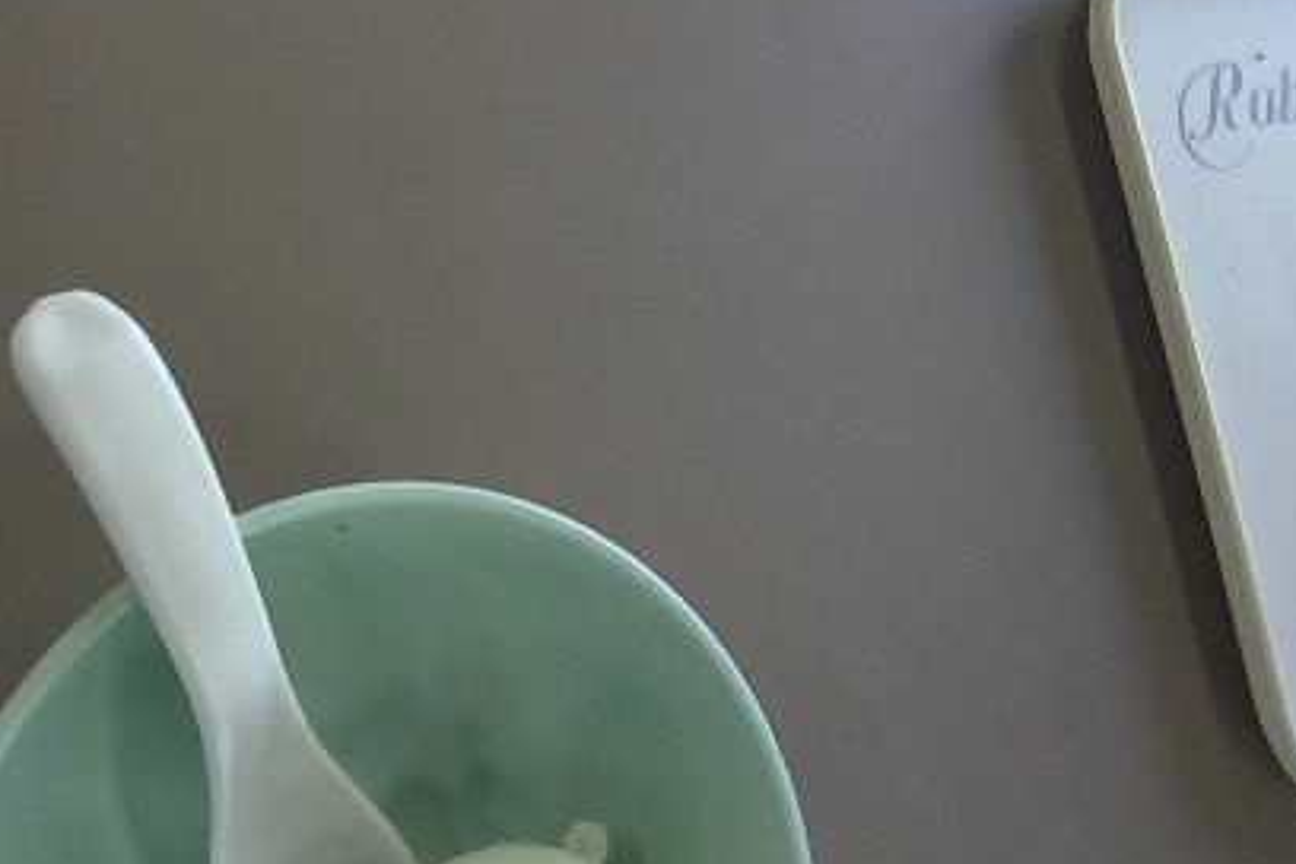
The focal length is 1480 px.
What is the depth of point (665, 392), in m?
0.30
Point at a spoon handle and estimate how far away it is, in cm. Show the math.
Position in the image: (90, 370)
Edges: (53, 296), (262, 714)
Size in pixels = sqrt((262 - 53)**2 + (714 - 296)**2) = 467 px
Real size ~ 6.7 cm
Distance = focal length * real size / size in pixels = 1480 * 6.7 / 467 = 21.2 cm
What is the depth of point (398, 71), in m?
0.29
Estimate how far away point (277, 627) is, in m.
0.23
